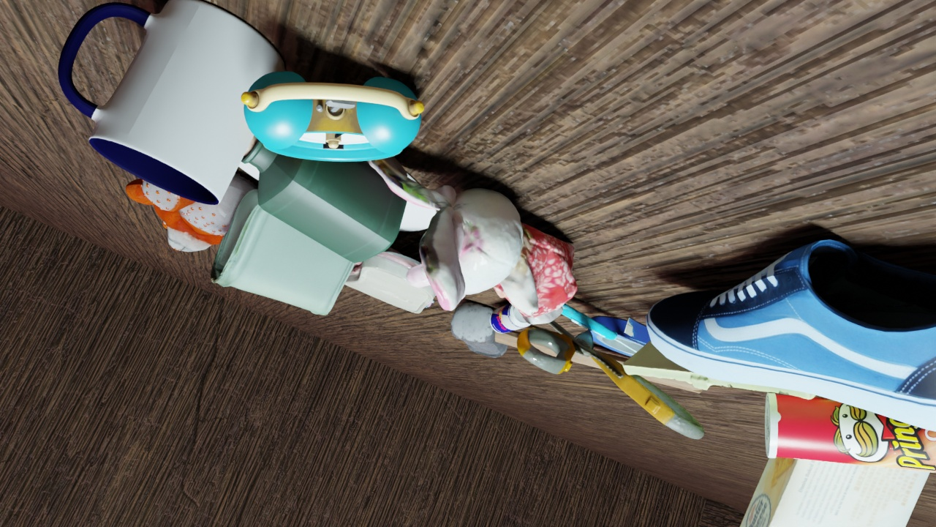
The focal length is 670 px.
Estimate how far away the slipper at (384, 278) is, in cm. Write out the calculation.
Opposite edges: (354, 268), (434, 301)
Actual span parallel to the image plane ~ 10.1 cm
Span in the image = sqrt((434 - 354)**2 + (301 - 268)**2) = 87 px
Depth = focal length * actual span / span in the image = 670 * 10.1 / 87 = 77.8 cm
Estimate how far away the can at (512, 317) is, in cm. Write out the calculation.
Opposite edges: (490, 323), (530, 324)
Actual span parallel to the image plane ~ 4.8 cm
Span in the image = sqrt((530 - 490)**2 + (324 - 323)**2) = 40 px
Depth = focal length * actual span / span in the image = 670 * 4.8 / 40 = 80.4 cm
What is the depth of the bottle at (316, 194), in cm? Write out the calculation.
Opposite edges: (251, 149), (396, 235)
Actual span parallel to the image plane ~ 12.5 cm
Span in the image = sqrt((396 - 251)**2 + (235 - 149)**2) = 169 px
Depth = focal length * actual span / span in the image = 670 * 12.5 / 169 = 49.6 cm
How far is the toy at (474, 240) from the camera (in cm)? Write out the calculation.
Opposite edges: (370, 161), (576, 292)
Actual span parallel to the image plane ~ 18.1 cm
Span in the image = sqrt((576 - 370)**2 + (292 - 161)**2) = 244 px
Depth = focal length * actual span / span in the image = 670 * 18.1 / 244 = 49.7 cm
